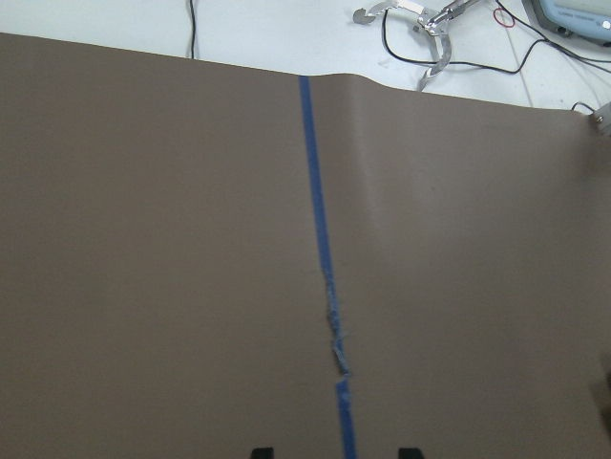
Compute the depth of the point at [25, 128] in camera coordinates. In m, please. 0.33 meters
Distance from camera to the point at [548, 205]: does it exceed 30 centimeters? yes
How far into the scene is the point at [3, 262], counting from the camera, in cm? 30 centimeters
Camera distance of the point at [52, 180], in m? 0.33 meters
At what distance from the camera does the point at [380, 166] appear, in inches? 17 inches
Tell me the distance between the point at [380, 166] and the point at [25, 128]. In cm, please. 30 centimeters
